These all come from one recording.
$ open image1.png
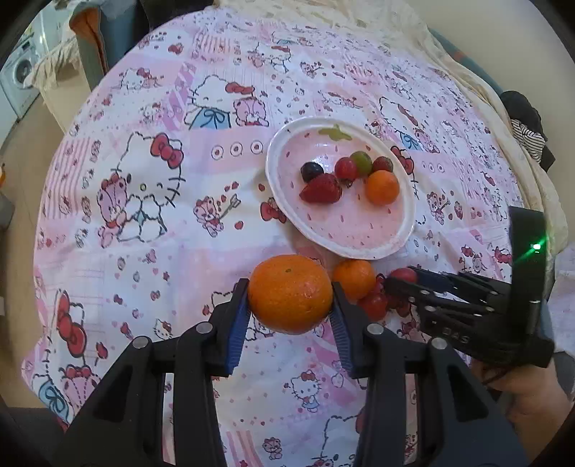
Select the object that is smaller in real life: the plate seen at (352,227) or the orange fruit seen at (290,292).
The orange fruit

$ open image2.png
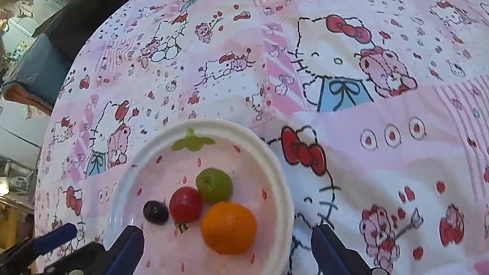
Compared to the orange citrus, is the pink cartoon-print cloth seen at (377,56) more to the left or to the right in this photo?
Right

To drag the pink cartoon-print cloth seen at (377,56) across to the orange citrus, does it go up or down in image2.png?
Down

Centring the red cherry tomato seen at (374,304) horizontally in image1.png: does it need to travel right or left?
Left

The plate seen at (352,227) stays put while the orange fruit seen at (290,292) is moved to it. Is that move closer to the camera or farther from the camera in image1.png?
Farther

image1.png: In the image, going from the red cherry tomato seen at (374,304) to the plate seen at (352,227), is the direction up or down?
Up

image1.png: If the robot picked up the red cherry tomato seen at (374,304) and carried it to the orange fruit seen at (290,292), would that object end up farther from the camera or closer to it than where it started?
Closer

